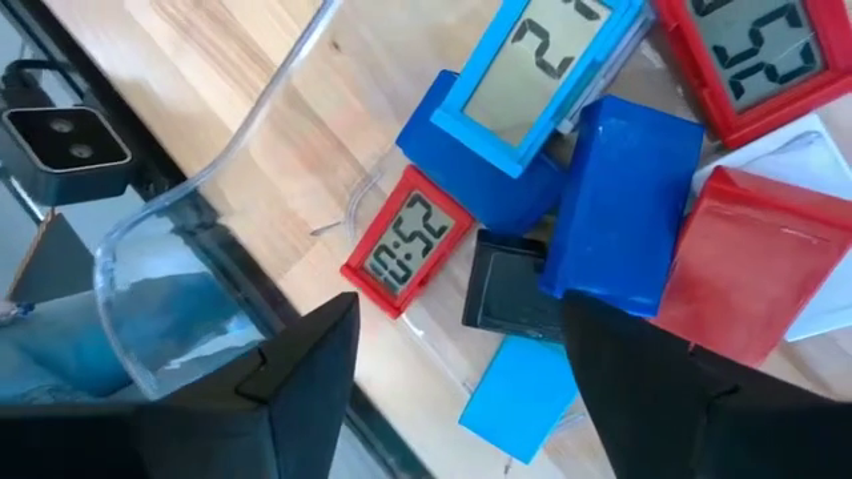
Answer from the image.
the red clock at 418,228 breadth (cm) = 3.5
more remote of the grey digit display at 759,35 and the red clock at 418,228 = red clock
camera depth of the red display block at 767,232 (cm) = 11.5
